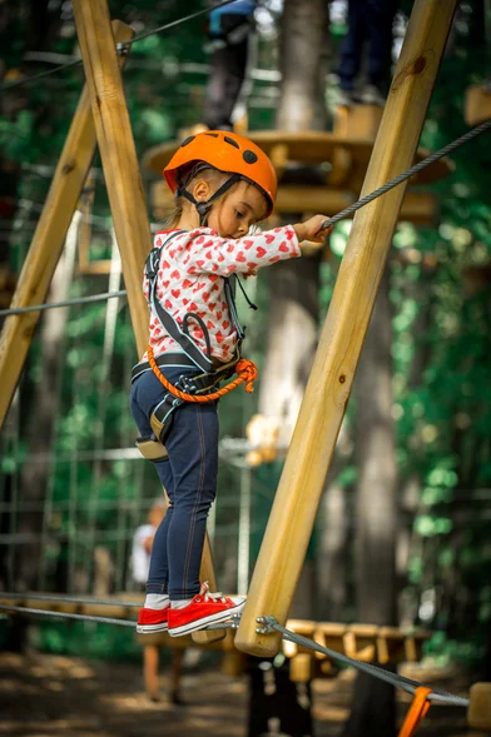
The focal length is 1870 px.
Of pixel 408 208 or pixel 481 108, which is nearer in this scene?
pixel 481 108

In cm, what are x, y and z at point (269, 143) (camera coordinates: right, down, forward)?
(13, -119, 992)

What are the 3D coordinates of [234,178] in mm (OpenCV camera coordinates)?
(-29, -511, 5031)

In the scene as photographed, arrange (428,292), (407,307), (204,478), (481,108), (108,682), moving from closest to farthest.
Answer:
1. (204,478)
2. (481,108)
3. (108,682)
4. (428,292)
5. (407,307)

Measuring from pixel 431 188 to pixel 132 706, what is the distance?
537 cm

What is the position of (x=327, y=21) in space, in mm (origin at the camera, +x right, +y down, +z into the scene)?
(543, -2297, 12403)

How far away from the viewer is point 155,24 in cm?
1590

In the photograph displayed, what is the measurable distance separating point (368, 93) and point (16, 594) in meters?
5.51

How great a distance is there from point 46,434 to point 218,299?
15.7 m

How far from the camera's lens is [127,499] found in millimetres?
28277

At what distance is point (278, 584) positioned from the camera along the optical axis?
4.48 m

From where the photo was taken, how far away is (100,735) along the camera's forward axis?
14322 millimetres

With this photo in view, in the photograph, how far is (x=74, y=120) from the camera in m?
6.90

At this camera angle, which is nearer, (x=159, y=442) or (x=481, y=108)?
(x=159, y=442)

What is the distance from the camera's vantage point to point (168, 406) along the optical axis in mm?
4963

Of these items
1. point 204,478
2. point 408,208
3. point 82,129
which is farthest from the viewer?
point 408,208

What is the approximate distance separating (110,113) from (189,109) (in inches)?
680

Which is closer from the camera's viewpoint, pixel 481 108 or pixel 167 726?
pixel 481 108

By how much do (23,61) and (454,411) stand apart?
23.1ft

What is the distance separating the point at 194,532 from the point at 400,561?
1702cm

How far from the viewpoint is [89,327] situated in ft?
90.6

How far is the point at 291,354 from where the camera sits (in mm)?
12002

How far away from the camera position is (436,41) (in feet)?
16.3
